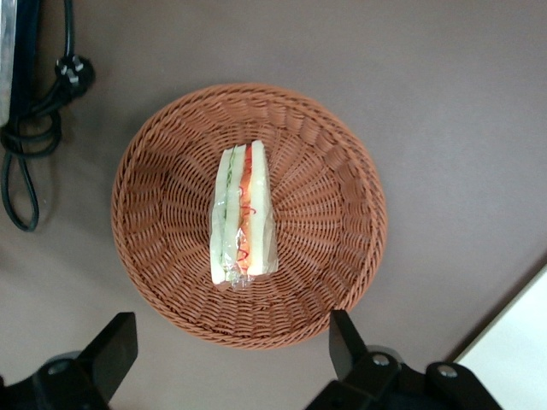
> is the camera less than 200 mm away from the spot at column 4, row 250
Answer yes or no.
no
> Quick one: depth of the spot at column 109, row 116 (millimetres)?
about 388 mm
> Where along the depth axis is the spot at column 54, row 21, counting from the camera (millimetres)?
about 364 mm
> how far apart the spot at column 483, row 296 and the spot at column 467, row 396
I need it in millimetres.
about 384 mm
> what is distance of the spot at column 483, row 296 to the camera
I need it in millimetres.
about 409 mm
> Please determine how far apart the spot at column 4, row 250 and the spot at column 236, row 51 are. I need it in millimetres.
about 402 mm
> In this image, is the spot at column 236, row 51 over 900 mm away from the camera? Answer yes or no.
no
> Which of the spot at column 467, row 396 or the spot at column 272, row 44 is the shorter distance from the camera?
the spot at column 467, row 396
